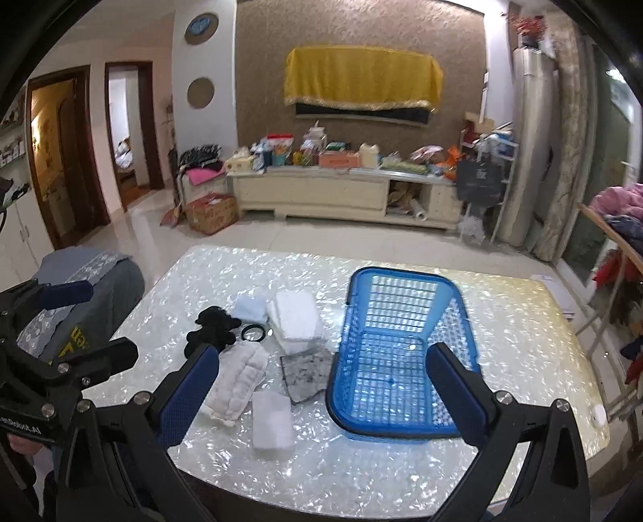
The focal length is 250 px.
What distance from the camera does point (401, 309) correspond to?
14.58 inches

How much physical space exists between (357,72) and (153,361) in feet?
6.528

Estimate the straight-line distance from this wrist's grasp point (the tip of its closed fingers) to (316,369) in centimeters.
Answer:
25.4

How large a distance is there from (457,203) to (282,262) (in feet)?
5.133

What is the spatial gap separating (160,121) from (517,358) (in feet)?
13.596

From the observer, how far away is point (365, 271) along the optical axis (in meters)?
0.338

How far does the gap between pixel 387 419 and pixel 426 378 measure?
0.100 meters

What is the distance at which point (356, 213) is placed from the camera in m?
1.730

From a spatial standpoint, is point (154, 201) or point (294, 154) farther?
point (154, 201)

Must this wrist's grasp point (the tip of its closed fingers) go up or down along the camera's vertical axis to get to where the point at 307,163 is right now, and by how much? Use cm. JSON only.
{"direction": "up", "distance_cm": 80.2}

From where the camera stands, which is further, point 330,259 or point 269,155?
point 269,155

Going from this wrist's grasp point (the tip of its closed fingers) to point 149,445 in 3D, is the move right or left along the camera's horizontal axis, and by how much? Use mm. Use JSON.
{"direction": "left", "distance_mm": 47}

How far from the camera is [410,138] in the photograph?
160.5 centimetres

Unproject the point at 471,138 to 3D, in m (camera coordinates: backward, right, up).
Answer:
(-1.403, 1.137, 1.037)

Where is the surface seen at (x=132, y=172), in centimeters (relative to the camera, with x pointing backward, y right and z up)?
(-294.5, -319.5, 173.1)

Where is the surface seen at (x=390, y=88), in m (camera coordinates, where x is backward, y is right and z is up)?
(-1.369, 0.503, 1.368)

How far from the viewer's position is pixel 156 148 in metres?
2.536

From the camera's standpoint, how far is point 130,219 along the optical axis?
2074 mm

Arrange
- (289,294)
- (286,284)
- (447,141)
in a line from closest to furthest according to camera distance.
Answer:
(289,294) < (286,284) < (447,141)

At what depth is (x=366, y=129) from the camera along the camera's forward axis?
5.321 ft

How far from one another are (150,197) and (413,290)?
11.642 ft

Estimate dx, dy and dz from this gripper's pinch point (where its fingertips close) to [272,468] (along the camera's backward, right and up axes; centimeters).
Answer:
(-11.0, -6.4, -21.3)

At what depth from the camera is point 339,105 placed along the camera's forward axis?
150.3 cm

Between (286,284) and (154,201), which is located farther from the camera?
(154,201)

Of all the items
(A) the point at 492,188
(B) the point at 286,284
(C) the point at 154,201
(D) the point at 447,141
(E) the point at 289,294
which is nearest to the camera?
(E) the point at 289,294

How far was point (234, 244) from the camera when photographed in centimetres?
155.8

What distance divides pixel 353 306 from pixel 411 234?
158.0 centimetres
